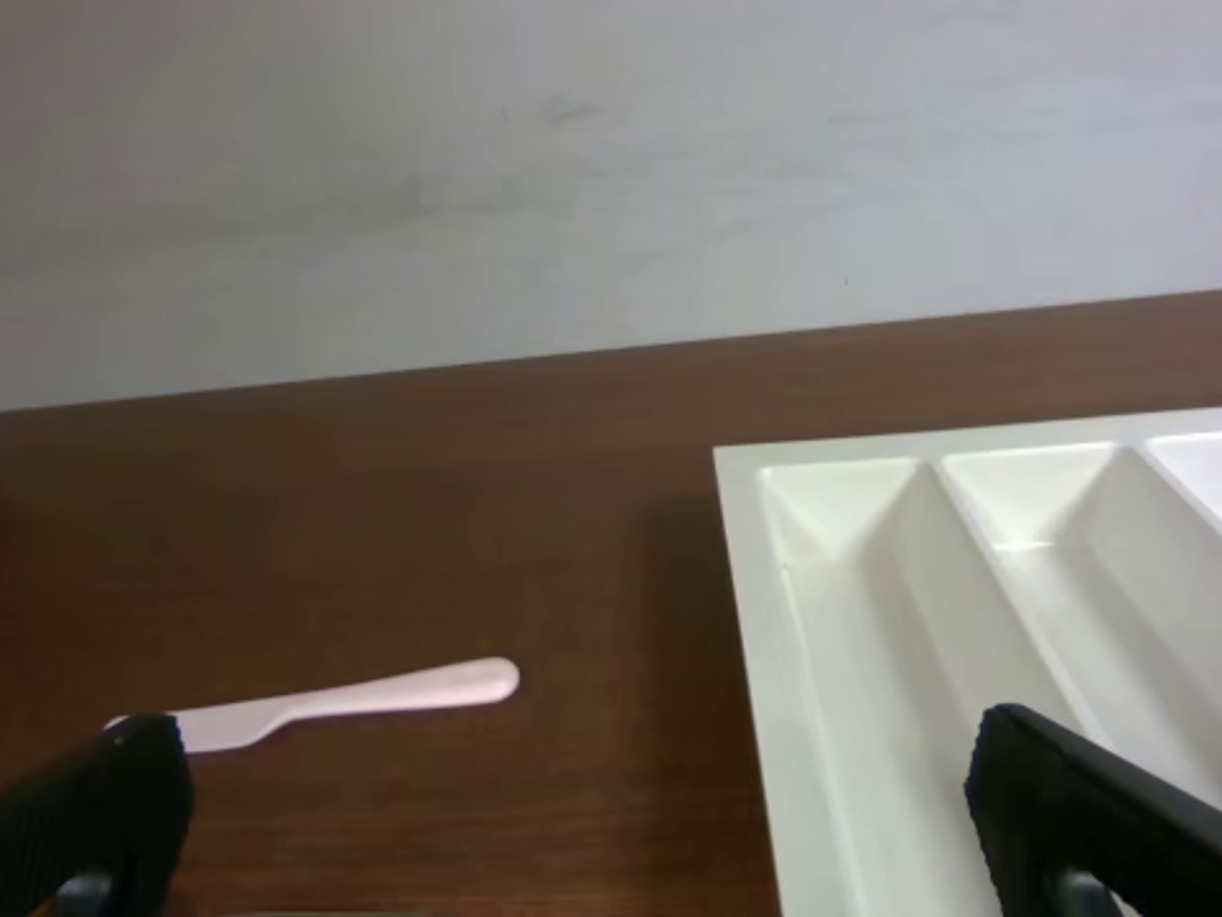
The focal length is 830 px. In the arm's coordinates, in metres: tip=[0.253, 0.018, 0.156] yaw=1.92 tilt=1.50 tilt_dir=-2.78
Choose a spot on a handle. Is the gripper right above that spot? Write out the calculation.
Handle: pixel (472, 683)
Where the gripper would land: below the picture
Offset right in the picture ~ -0.065 m
Offset up in the picture ~ 0.176 m
Picture right, in the arm's axes = (cos(yaw), sin(yaw)) = (cos(1.92), sin(1.92)) = (-0.342, 0.940)
Picture up, in the arm's axes = (-sin(yaw), cos(yaw)) = (-0.940, -0.342)
Move = offset right * picture right + offset up * picture up = -0.065 * (-0.342, 0.940) + 0.176 * (-0.940, -0.342) = (-0.143, -0.121) m
Target = tip + move = (0.253, 0.018) + (-0.143, -0.121) = (0.110, -0.103) m
Length of the move = sqrt((-0.143)**2 + (-0.121)**2) = 0.187 m
Lined up (within 0.02 m)? 0.187 >= 0.02, so no
